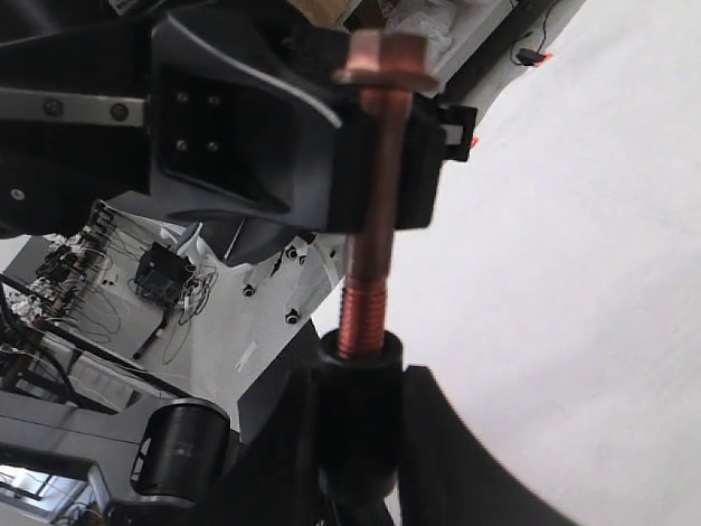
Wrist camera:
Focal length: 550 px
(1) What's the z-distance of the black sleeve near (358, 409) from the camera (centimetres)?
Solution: About 10.2cm.
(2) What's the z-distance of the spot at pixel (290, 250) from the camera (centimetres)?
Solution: About 289.1cm.
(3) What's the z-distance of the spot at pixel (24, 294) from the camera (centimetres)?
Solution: About 334.8cm.
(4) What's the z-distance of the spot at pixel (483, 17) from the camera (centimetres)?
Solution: About 225.0cm.
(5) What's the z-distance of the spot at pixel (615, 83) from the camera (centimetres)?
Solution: About 52.3cm.
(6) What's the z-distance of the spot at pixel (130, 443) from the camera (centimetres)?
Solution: About 44.4cm.
